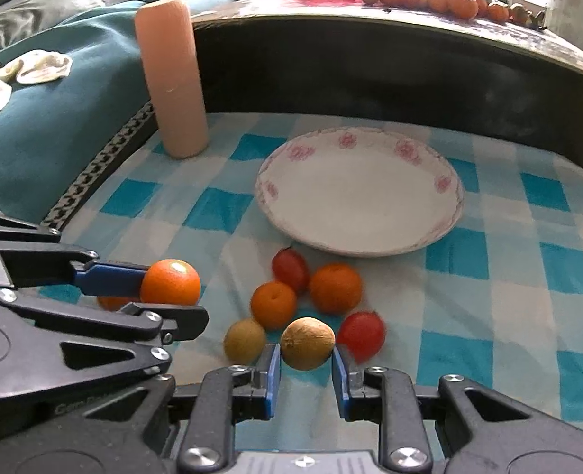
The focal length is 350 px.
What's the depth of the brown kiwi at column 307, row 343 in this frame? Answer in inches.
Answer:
Close to 5.4 inches.
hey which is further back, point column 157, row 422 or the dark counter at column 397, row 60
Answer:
The dark counter at column 397, row 60 is more distant.
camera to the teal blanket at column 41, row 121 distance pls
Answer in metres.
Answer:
Estimated at 0.281 metres.
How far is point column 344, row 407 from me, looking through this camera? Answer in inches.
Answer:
Depth: 3.7 inches.
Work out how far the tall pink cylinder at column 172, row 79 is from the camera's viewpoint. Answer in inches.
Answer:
It's roughly 13.1 inches from the lens.
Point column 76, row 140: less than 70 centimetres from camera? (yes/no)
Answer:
Yes
